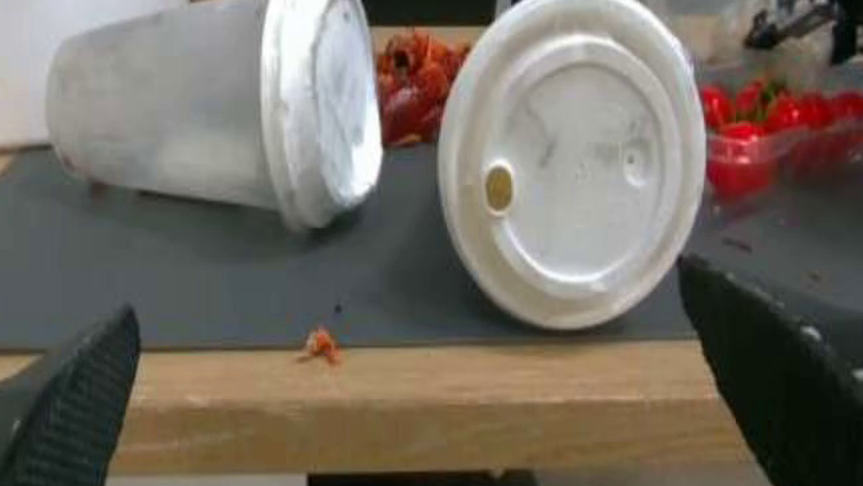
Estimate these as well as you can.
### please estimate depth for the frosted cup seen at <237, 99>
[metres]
0.259 metres or so.

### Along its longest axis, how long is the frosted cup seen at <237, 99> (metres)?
Maybe 0.153 metres.

